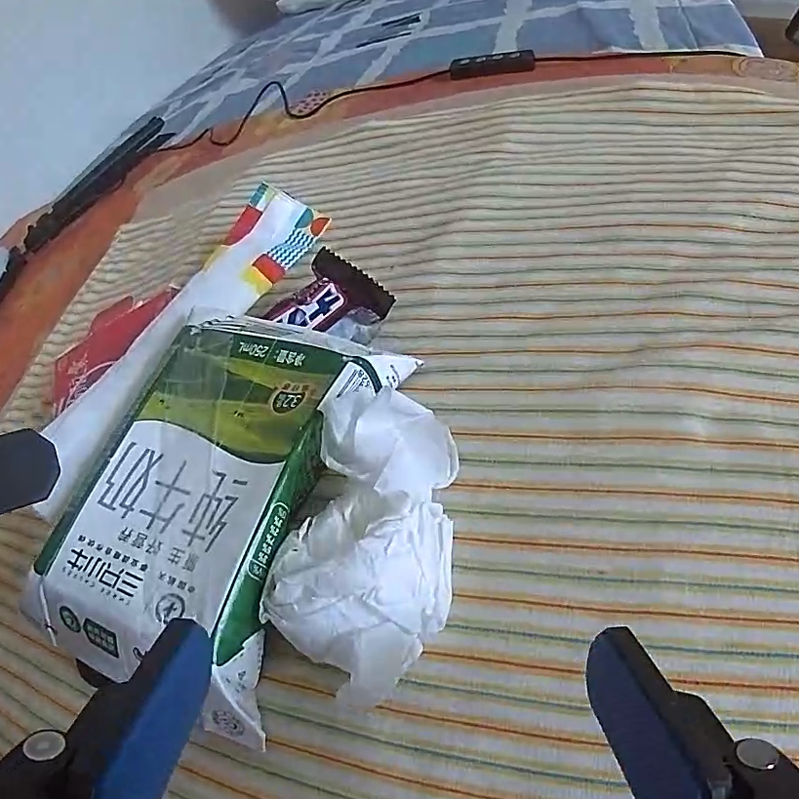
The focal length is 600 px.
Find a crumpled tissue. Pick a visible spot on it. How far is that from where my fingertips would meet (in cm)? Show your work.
Where the fingertips would meet: pixel (396, 630), depth: about 12.9 cm
Crumpled tissue: pixel (378, 558), depth: about 15.0 cm
Forward = object depth - fingertip depth = 15.0 - 12.9 = 2.1 cm
Right of the fingertips: about -0.4 cm
Down from the fingertips: about -1.3 cm
Distance = sqrt(forward^2 + right^2 + down^2) = sqrt(2.1^2 + (-0.4)^2 + (-1.3)^2) = 2.5 cm
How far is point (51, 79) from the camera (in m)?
0.74
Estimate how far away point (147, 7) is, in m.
0.87
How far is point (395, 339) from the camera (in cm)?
23.1
